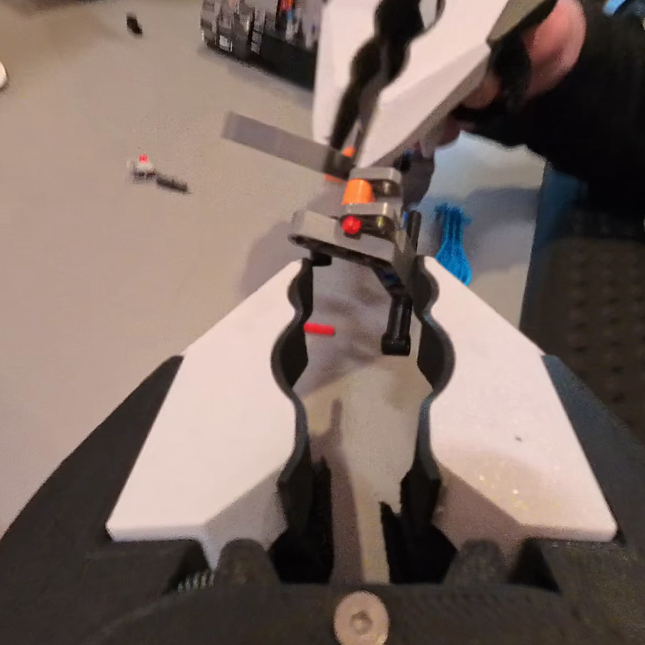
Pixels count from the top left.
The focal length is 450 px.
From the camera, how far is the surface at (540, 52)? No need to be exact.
20 cm
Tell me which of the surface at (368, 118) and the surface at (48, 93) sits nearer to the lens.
The surface at (368, 118)
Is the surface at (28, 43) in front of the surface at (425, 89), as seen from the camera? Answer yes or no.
No
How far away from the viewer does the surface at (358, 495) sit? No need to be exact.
19 cm
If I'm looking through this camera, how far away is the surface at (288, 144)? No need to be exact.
13 cm
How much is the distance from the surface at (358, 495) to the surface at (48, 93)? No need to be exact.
29 cm
